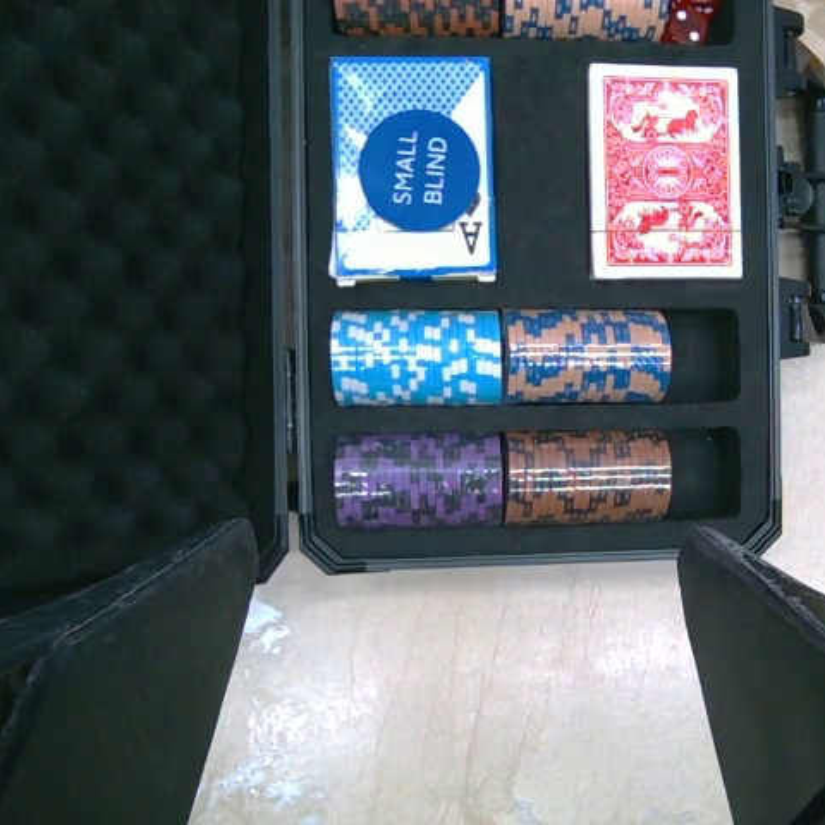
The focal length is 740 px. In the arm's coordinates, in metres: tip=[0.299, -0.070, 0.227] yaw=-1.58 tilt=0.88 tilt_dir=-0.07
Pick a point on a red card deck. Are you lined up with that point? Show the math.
Red card deck: pixel (662, 107)
Spot straight below the gripper: (451, 491)
Offset right in the picture ≈ 0.088 m
Offset up in the picture ≈ 0.163 m
Picture right, in the arm's axes = (cos(yaw), sin(yaw)) = (cos(-1.58), sin(-1.58)) = (-0.009, -1.000)
Picture up, in the arm's axes = (-sin(yaw), cos(yaw)) = (1.000, -0.009)
Move = offset right · picture right + offset up · picture up = 0.088 · (-0.009, -1.000) + 0.163 · (1.000, -0.009) = (0.162, -0.089) m
Goal = tip + move = (0.299, -0.070) + (0.162, -0.089) = (0.461, -0.159) m
Distance to move = √(0.162² + (-0.089)²) = 0.185 m
Lined up (within 0.02 m)? 0.185 ≥ 0.02, so no
